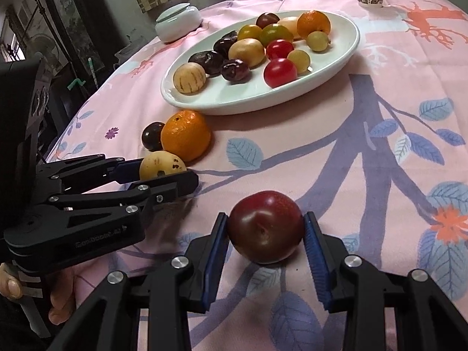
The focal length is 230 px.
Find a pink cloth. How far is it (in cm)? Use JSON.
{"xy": [428, 155], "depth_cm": 13.6}
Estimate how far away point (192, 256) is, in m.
0.083
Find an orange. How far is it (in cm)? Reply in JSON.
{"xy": [185, 133], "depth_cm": 18.5}
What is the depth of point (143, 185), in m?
0.127
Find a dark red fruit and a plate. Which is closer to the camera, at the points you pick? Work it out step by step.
Dark red fruit: pixel (265, 226), depth ≈ 10.6 cm
Plate: pixel (244, 101), depth ≈ 17.9 cm
Comparison: 10.6 < 17.9
Answer: dark red fruit
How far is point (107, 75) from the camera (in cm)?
134.0
